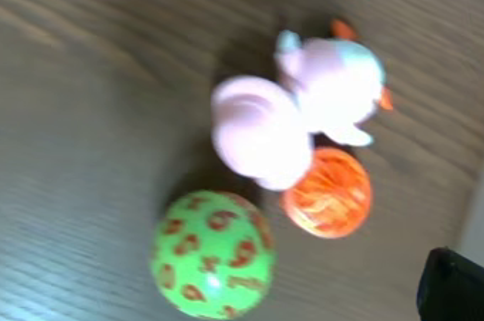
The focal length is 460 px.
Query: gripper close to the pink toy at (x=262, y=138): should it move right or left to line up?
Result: Right
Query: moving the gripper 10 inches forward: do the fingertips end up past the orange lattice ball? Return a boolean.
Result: True
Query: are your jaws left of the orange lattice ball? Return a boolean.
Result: True
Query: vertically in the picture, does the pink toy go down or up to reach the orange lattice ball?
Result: Down
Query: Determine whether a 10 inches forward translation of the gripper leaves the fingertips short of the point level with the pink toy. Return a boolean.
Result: False
